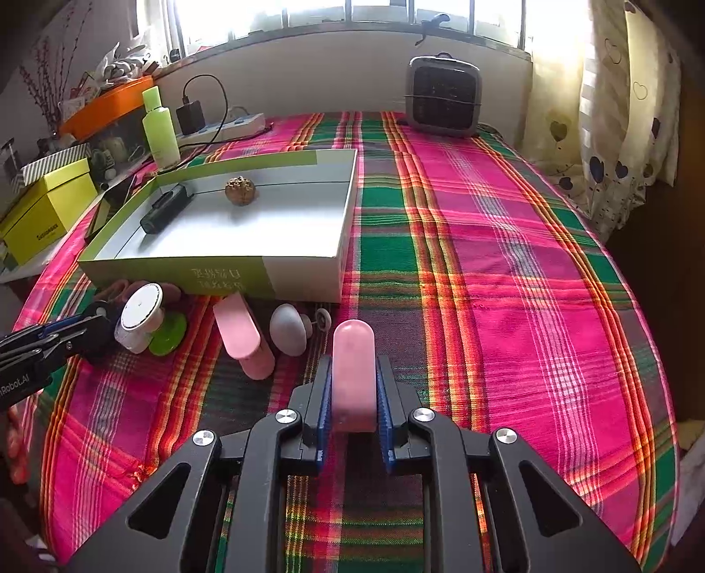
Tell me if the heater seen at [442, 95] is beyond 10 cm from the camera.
Yes.
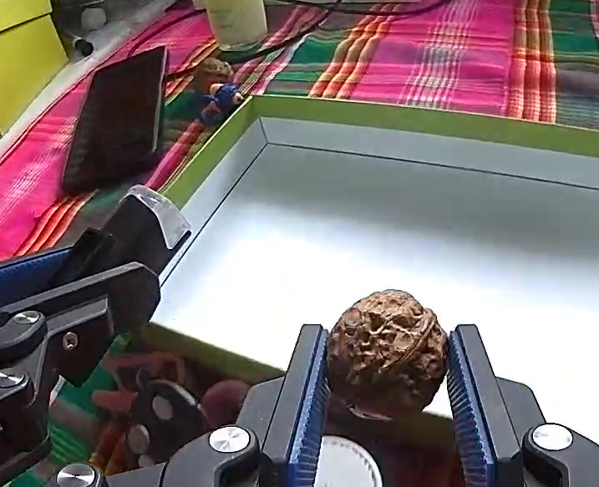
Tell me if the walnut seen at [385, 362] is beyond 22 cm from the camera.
No.
